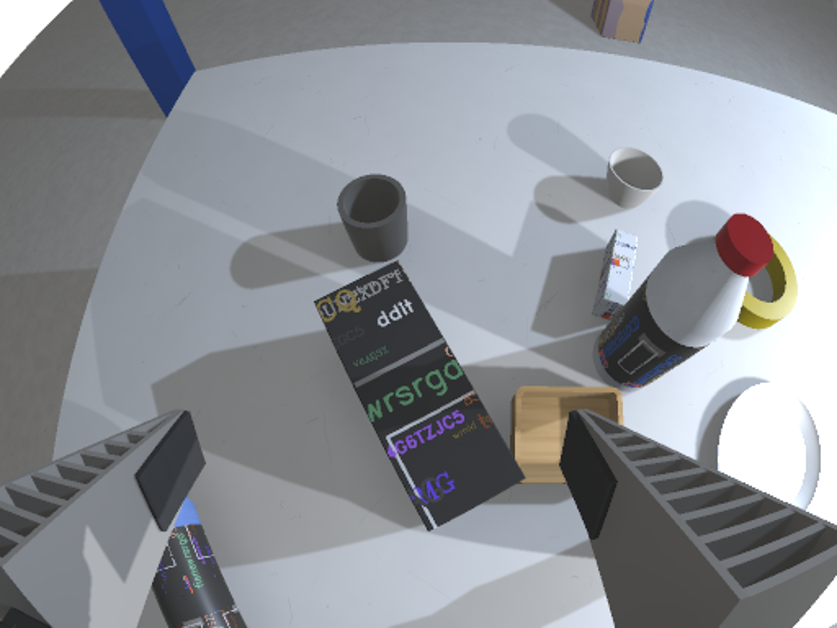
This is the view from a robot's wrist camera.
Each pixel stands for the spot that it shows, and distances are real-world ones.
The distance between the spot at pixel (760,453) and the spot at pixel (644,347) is 19.0 cm.
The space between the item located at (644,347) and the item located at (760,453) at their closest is 7.7 cm.
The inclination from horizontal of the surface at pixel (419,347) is 0°.
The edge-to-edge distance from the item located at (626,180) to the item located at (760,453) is 20.2 cm.
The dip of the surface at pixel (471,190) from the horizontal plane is 0°.
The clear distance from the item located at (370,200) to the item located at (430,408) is 5.1 cm.
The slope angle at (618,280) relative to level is 0°.
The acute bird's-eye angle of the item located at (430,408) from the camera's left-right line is 62°.
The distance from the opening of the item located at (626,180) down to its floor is 3.9 cm.
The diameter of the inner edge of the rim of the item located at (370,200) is 4.7 cm.
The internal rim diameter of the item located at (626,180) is 5.5 cm.
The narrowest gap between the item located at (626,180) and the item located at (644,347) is 11.9 cm.
